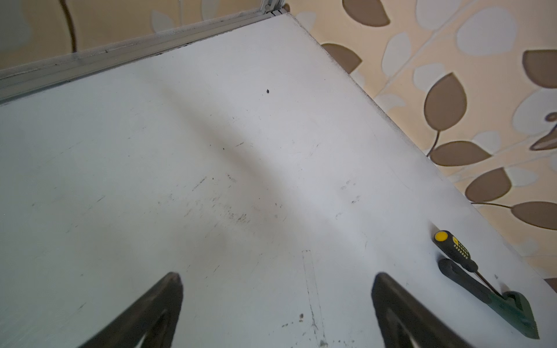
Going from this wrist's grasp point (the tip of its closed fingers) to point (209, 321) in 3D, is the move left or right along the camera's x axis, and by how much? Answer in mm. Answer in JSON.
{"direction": "left", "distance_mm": 56}

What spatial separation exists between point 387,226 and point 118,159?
35.3 cm

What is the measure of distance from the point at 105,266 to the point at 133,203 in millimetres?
48

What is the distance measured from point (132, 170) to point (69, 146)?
0.050 m

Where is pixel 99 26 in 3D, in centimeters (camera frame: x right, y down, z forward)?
(-21.7, -16.7, 23.7)

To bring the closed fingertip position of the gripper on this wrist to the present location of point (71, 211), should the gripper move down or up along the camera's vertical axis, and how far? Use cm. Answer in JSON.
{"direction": "up", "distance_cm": 2.3}

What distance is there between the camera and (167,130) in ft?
0.683

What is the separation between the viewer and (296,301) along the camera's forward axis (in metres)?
0.198

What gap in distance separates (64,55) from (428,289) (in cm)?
56.0

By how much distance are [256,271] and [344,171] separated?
0.196m

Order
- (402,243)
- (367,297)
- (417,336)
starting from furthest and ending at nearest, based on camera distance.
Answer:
1. (402,243)
2. (367,297)
3. (417,336)

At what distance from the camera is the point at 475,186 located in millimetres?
473

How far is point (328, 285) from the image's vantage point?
0.722 feet

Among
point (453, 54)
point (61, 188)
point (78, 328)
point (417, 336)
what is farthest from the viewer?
point (453, 54)

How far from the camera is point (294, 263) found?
21.3cm

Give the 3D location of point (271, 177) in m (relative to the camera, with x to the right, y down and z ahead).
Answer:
(-0.008, 0.005, 0.244)

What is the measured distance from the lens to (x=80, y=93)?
0.606ft

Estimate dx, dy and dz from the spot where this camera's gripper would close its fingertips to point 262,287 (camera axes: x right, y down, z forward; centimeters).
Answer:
(-1.4, 5.3, 9.5)

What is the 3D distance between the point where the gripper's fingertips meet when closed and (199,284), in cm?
10.8

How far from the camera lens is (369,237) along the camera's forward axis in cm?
27.7

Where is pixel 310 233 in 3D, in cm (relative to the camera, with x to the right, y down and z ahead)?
(4.0, 6.8, 23.7)

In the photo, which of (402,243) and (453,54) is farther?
(453,54)

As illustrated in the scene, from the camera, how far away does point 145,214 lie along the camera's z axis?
0.171 meters

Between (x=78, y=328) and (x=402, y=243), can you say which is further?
(x=402, y=243)

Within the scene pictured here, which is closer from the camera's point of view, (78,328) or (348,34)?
(78,328)

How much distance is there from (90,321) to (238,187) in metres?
0.144

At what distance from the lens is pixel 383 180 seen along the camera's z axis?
13.69 inches
